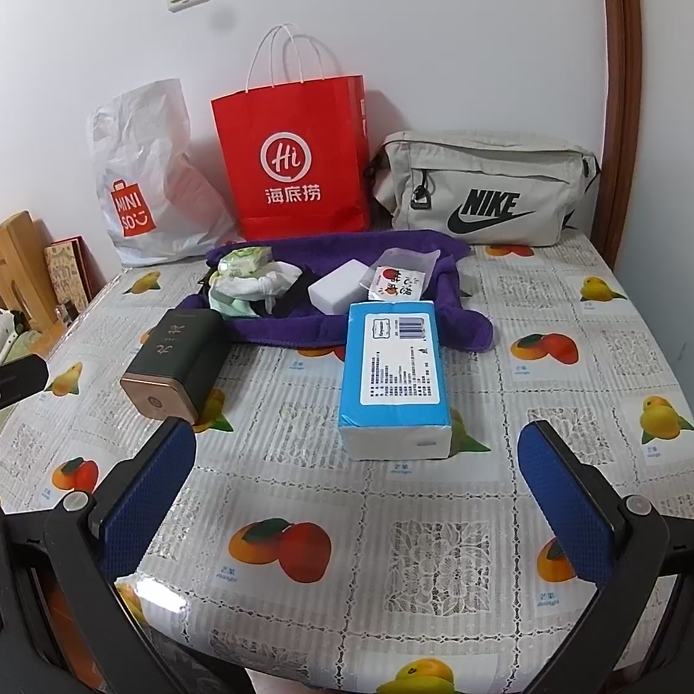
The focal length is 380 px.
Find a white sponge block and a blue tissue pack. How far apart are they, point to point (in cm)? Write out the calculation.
White sponge block: at (337, 289), depth ≈ 46.8 cm
Blue tissue pack: at (392, 400), depth ≈ 29.9 cm
Offset across the image ≈ 11.2 cm
Depth offset = 46.8 - 29.9 = 16.9 cm
Total distance = √(offset across the image² + depth offset²) = √(11.2² + 16.9²) = 20.3 cm
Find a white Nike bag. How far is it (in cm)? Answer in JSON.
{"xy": [471, 186], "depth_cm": 54.5}
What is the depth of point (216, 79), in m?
0.592
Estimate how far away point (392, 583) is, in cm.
22.9
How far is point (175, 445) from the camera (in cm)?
9.7
